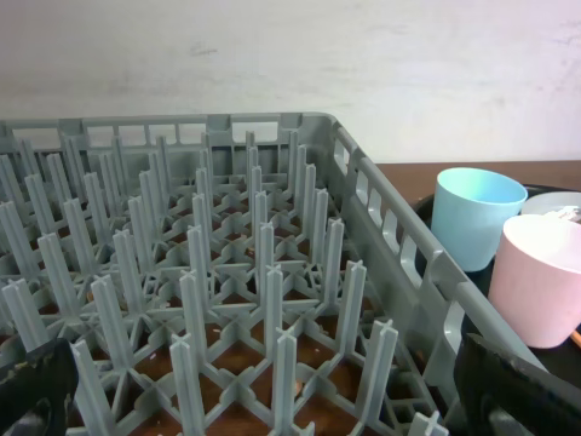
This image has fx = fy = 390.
in the frame, does the pink cup at x=562, y=292 sit left or right of the blue cup at x=470, y=223?
Answer:
Right.
Hey, in this wrist-cam shot, is the blue cup at x=470, y=223 down or up from the pink cup at x=562, y=292?
Answer:
Up.
